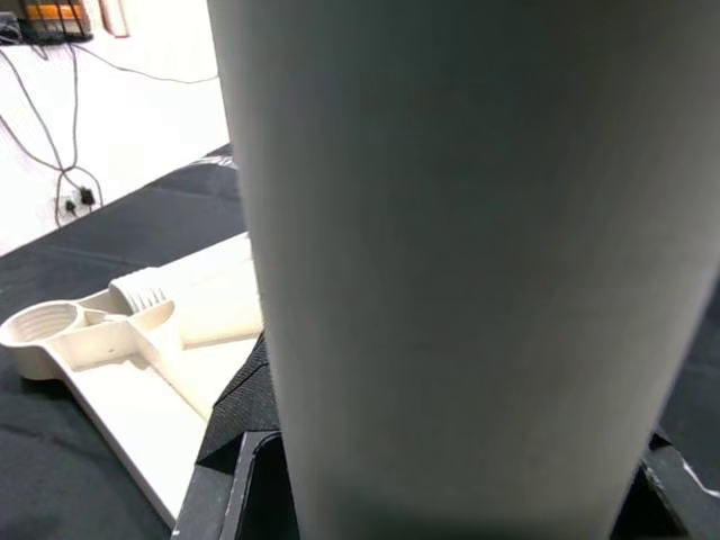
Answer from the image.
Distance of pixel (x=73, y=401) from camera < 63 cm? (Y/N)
Y

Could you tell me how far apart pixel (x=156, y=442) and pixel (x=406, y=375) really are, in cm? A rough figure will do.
About 27 cm apart.

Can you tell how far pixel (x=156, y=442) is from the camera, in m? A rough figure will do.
Roughly 0.27 m.

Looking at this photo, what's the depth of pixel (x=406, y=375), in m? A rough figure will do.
Approximately 0.05 m.

